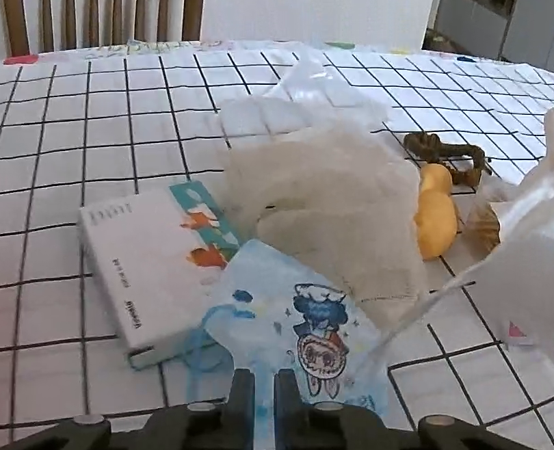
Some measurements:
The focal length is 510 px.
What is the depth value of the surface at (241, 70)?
around 20.8 inches
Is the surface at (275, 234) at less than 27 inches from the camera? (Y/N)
Y
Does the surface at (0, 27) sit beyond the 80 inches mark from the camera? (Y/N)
N
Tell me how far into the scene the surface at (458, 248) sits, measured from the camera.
around 13.6 inches
